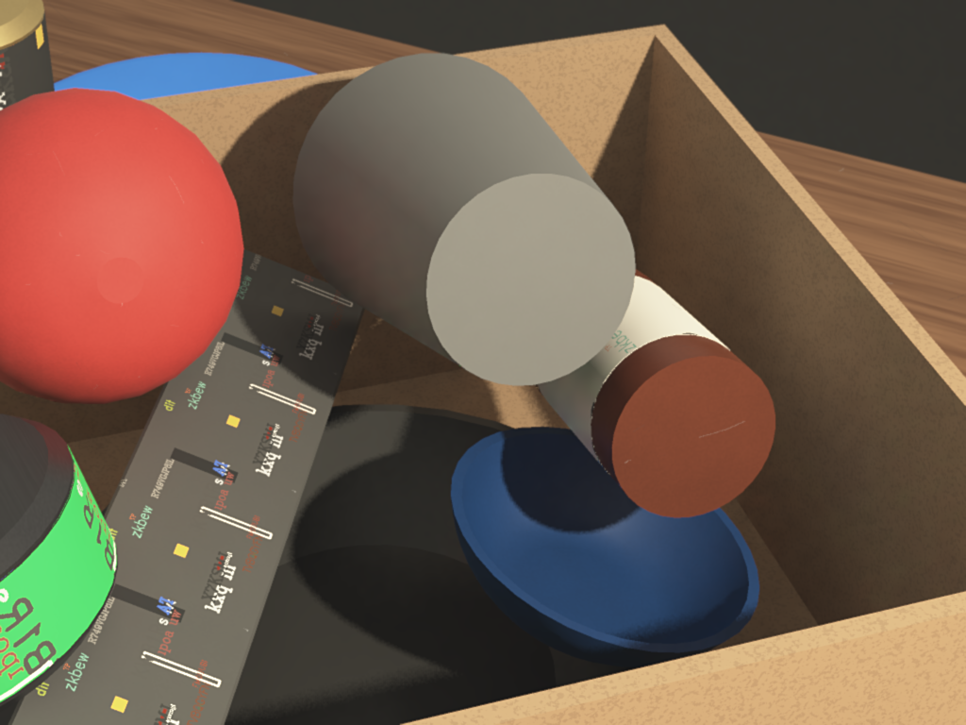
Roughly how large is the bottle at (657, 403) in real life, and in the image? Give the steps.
True size: about 5.1 cm
Edge pixels: (599, 351), (747, 484)
Size in the image = sqrt((747 - 599)^2 + (484 - 351)^2) = 199 px
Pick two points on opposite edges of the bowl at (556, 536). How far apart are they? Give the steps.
True size: about 8.3 cm
Edge pixels: (452, 481), (738, 632)
Size in the image = sqrt((738 - 452)^2 + (632 - 481)^2) = 323 px
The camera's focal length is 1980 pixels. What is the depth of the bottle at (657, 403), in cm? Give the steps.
Distance from the camera = focal length * true size / size in the image = 1980 * 5.1 / 199 = 50.7 cm
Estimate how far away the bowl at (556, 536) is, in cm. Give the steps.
Distance from the camera = focal length * true size / size in the image = 1980 * 8.3 / 323 = 50.9 cm
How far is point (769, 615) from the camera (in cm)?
57.9
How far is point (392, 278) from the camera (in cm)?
49.5
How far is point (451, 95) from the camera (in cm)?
52.3
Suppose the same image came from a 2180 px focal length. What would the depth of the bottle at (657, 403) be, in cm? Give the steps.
Distance from the camera = focal length * true size / size in the image = 2180 * 5.1 / 199 = 55.9 cm
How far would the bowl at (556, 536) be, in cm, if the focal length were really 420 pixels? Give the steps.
Distance from the camera = focal length * true size / size in the image = 420 * 8.3 / 323 = 10.8 cm
